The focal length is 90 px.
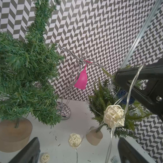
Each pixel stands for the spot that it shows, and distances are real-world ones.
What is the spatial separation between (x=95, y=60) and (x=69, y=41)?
10.70 inches

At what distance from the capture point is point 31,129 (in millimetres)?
340

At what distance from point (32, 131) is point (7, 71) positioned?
29.0 centimetres

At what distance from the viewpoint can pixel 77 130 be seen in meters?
0.510

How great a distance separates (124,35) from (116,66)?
0.255 m

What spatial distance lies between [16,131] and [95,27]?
0.695m

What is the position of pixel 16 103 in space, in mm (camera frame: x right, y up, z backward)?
(-152, -49, -202)

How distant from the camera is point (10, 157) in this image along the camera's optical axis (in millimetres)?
270

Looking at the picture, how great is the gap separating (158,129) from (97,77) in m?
0.525

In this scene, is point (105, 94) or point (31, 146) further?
point (105, 94)

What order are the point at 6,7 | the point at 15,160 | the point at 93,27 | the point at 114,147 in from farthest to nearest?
the point at 93,27 → the point at 114,147 → the point at 6,7 → the point at 15,160

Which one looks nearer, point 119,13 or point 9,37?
point 9,37

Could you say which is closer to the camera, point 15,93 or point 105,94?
point 15,93

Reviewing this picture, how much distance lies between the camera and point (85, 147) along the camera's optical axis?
0.447m

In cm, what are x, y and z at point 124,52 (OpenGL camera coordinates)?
(38.8, 24.4, -92.1)

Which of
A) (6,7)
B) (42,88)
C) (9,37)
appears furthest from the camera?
(6,7)

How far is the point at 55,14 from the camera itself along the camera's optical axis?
50.0cm

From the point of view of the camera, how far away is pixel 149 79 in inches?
5.56

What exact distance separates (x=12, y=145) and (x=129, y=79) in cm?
38.3

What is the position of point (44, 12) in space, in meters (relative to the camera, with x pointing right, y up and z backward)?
(-0.087, 0.150, -0.211)

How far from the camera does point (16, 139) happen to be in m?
0.286

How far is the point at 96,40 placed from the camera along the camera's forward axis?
27.60 inches

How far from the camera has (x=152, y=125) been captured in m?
0.693
